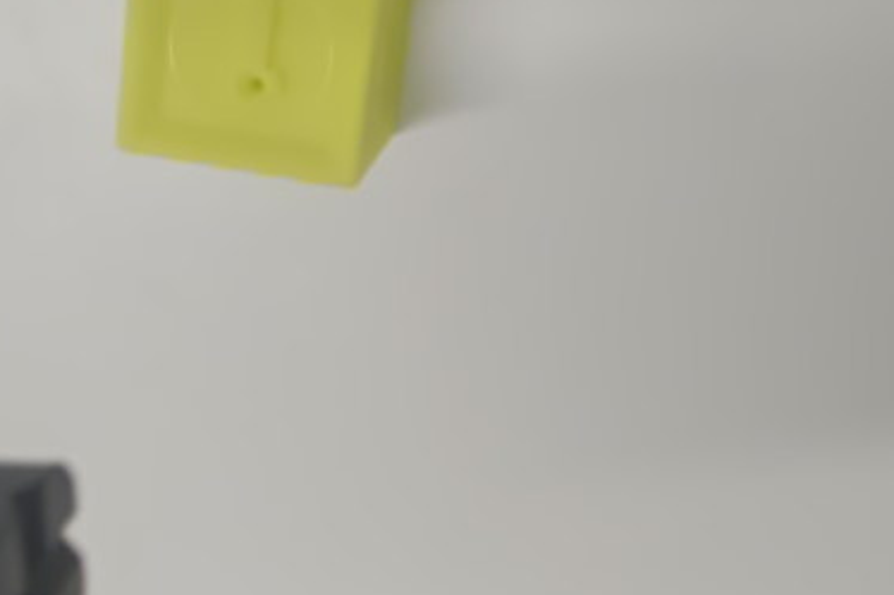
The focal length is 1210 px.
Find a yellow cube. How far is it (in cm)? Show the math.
Pixel: (266, 25)
Edges: (131, 17), (402, 63)
Size in the image = √((402 − 131)² + (63 − 17)²) = 275 px
True size ≈ 6.4 cm
Distance = focal length × true size / size in the image = 1210 × 6.4 / 275 = 28.2 cm
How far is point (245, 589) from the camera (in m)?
0.360
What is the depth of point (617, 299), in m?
0.337
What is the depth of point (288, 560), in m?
0.357
